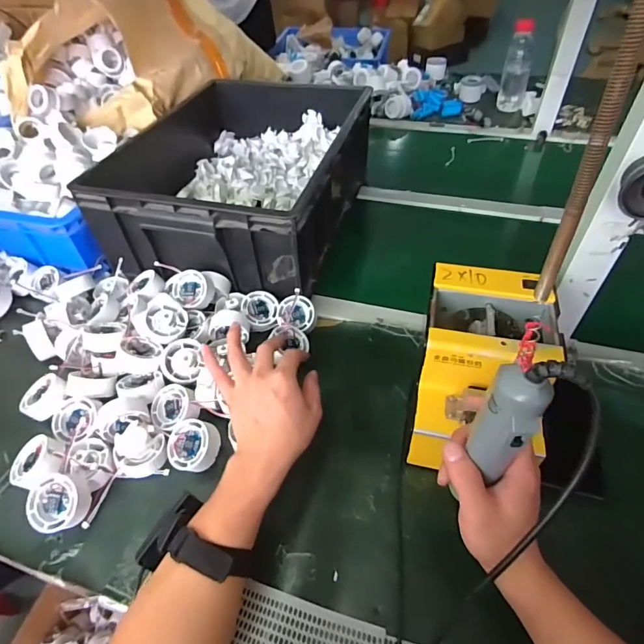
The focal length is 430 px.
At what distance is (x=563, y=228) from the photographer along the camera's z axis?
8.23 inches

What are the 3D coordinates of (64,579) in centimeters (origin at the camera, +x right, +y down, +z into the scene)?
(-24.7, 24.7, 40.8)

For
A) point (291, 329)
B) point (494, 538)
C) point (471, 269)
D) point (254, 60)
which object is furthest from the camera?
point (254, 60)

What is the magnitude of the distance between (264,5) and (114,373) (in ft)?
6.014

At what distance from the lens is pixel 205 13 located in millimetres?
926

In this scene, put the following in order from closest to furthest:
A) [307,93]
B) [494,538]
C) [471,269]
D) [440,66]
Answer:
[494,538] < [471,269] < [307,93] < [440,66]

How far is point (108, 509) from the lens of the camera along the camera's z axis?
0.458 meters

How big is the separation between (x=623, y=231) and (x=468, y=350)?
0.197 metres

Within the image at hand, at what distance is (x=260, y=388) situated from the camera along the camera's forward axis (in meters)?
0.419

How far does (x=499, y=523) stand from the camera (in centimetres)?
30.8

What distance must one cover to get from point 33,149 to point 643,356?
972 millimetres

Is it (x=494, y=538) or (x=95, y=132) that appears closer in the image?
(x=494, y=538)

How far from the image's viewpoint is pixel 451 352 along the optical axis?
1.332 ft

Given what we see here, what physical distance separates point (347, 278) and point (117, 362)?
0.563m

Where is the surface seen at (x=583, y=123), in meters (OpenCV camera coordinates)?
(0.635, -0.481, 1.036)

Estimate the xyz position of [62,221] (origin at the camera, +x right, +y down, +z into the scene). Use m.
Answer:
(-0.381, -0.148, 0.627)

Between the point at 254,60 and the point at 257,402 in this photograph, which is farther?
the point at 254,60

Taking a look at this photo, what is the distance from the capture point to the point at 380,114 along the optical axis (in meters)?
1.121

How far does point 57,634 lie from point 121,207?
83.3cm

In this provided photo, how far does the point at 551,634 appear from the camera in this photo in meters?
0.311

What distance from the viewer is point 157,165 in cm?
80.4

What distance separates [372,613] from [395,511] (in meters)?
0.092
